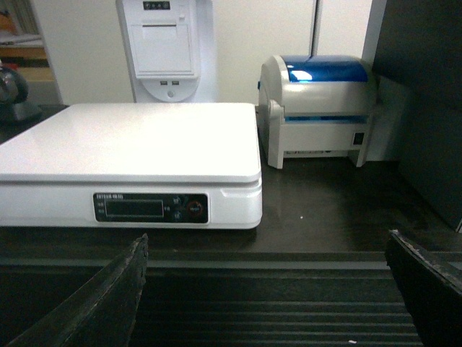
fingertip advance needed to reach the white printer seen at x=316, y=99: 38.1 centimetres
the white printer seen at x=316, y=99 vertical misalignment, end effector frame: down: 4.9 centimetres
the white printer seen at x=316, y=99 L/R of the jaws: right
